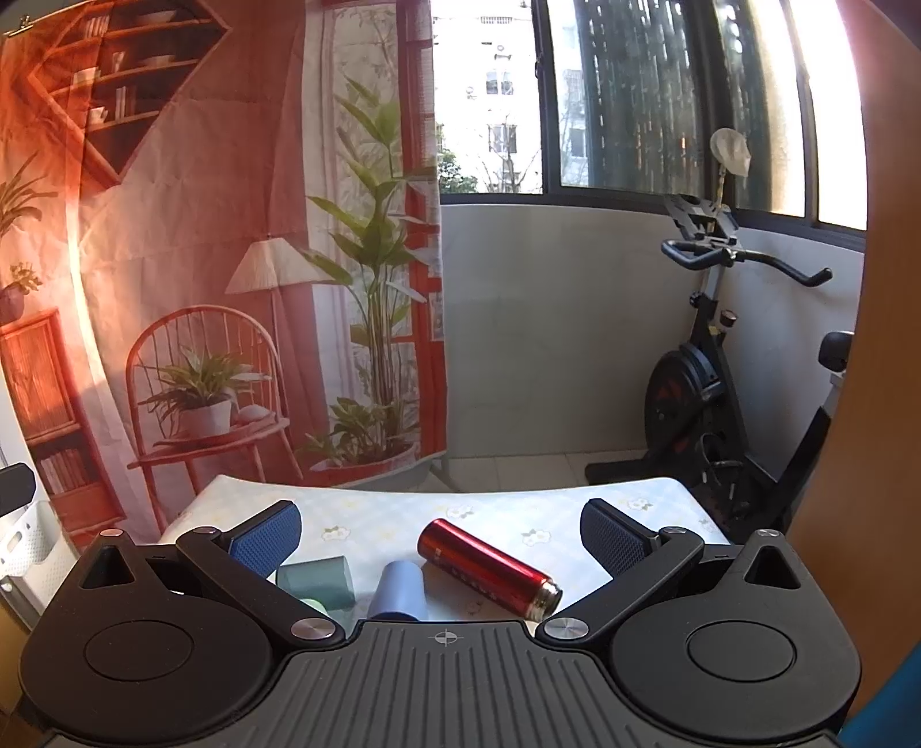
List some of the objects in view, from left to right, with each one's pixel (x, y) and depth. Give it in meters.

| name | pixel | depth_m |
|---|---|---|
| printed curtain | [219, 219] | 0.778 |
| blue plastic cup | [399, 595] | 0.418 |
| red metal thermos | [530, 593] | 0.429 |
| black exercise bike | [695, 434] | 1.101 |

